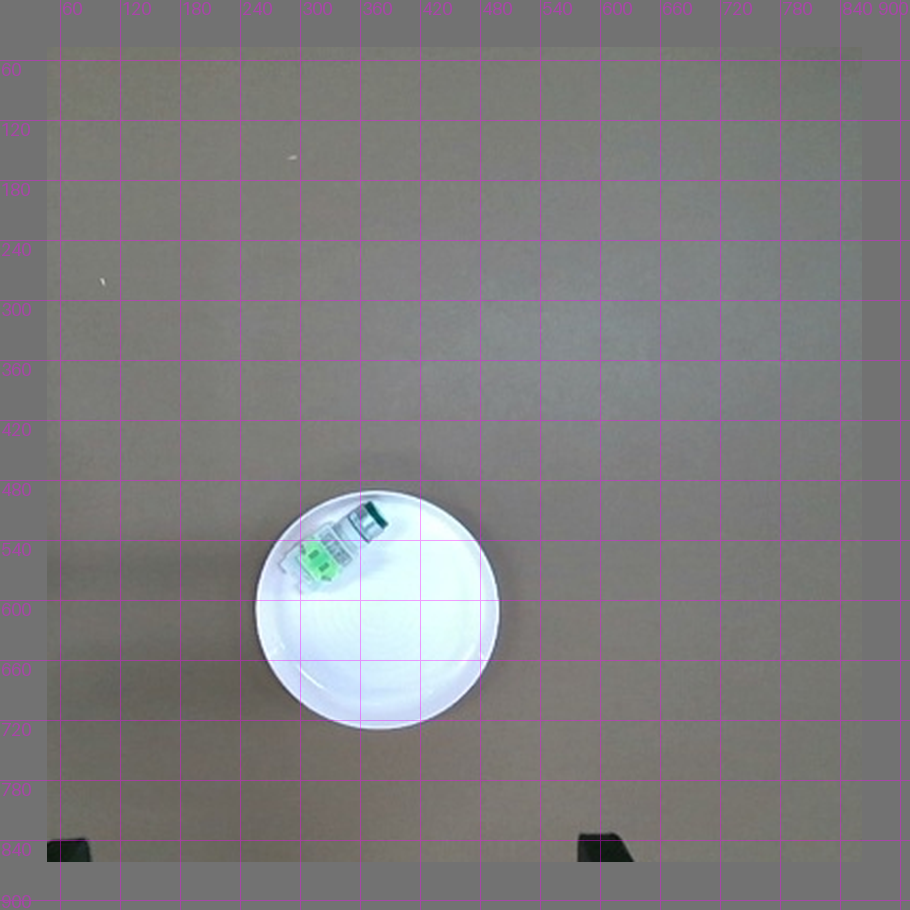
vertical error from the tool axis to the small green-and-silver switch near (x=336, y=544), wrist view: Up 1.5 cm.
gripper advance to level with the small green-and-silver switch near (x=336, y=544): 44.7 cm.
